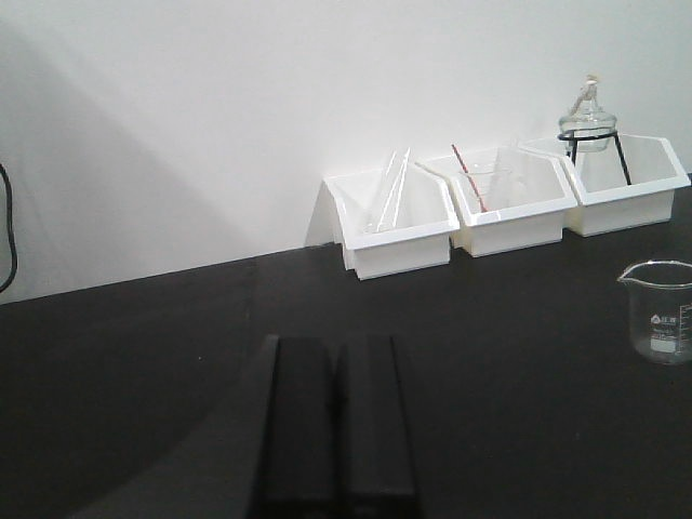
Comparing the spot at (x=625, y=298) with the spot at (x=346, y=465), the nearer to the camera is the spot at (x=346, y=465).
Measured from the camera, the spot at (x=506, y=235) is 0.741 metres away.
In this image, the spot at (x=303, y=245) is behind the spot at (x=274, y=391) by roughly 0.836 metres.
